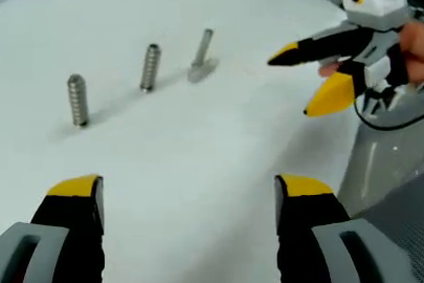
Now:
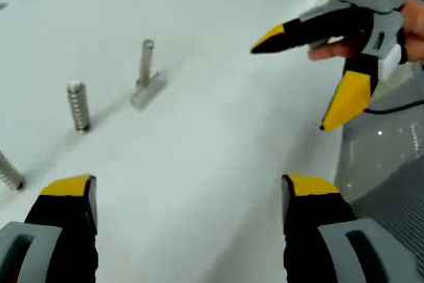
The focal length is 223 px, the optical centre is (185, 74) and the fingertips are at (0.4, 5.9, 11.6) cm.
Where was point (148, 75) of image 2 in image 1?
[202, 59]
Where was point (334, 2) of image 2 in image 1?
[345, 24]
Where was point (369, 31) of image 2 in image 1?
[365, 46]
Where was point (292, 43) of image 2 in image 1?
[304, 59]
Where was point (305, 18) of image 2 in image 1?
[317, 37]
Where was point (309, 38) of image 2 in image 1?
[320, 55]
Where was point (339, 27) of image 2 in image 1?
[347, 48]
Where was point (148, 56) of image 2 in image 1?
[207, 41]
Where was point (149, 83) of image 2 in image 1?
[202, 65]
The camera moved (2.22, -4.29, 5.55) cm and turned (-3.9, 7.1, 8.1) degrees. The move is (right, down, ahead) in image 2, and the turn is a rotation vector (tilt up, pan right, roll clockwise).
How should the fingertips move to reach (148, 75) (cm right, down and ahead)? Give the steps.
Same point in image 1: (202, 59)
Lens distortion: small
With the camera's turn undone = (202, 59) rotated by (3.9, -7.1, -8.1) degrees = (171, 43)
Shift in y = 43 − 75 = -32 px
Pixels from centre = 43 − 74 = -31 px
Depth = (focal length × move down − pixels from centre × move ahead) / shift = (223 × (-4.29) − (-31) × 5.55) / (-32) = (-956.67 − (-172.05)) / (-32) = -784.62 / (-32) = 24.5 cm
Right of the camera ≈ -4.2 cm
Down from the camera ≈ 0.2 cm
From the fingertips = (right, down, depth) − fingertips = (-4.2, 0.2, 24.5) − (0.4, 5.9, 11.6) = (-4.6, -5.7, 12.9) cm
Is that point where the fingertips would close? no
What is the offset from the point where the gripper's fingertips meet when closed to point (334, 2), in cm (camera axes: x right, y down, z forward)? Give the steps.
Same point in image 1: (345, 24)
Lens distortion: too large to triangulate
Estimated depth ≈ 19.9 cm
Right of the camera ≈ 16.6 cm
Down from the camera ≈ -8.0 cm
From the fingertips = (right, down, depth) − fingertips = (16.6, -8.0, 19.9) − (0.4, 5.9, 11.6) = (16.2, -13.9, 8.3) cm
Is that point where the fingertips would close? no
